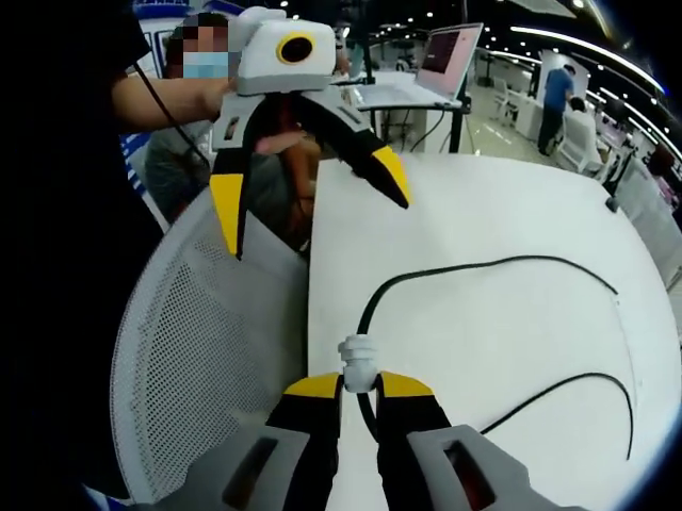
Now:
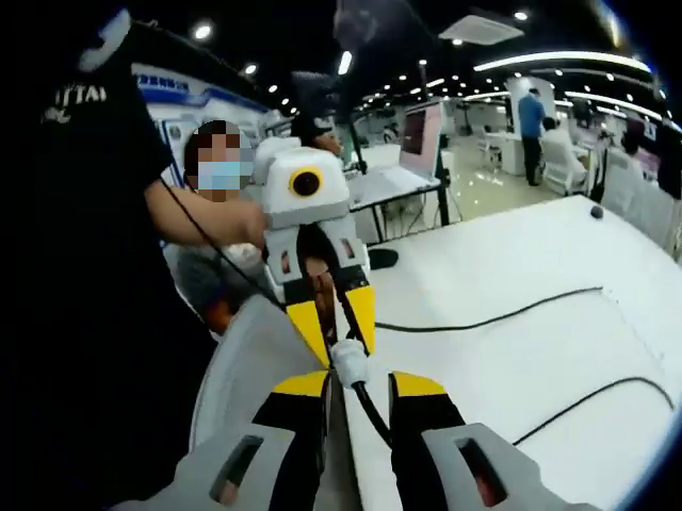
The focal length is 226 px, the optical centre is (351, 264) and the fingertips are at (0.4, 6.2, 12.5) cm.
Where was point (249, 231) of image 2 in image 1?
[208, 98]
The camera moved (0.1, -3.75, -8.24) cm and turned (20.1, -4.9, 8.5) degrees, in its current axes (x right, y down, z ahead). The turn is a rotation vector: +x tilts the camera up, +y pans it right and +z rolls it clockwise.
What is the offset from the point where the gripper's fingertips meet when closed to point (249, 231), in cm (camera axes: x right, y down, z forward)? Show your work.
In image 1: (208, 98)
Lens distortion: too large to triangulate
Estimated depth ≈ 25.1 cm
Right of the camera ≈ -12.2 cm
Down from the camera ≈ -3.9 cm
From the fingertips = (right, down, depth) − fingertips = (-12.2, -3.9, 25.1) − (0.4, 6.2, 12.5) = (-12.6, -10.1, 12.6) cm
Between the fingers? no
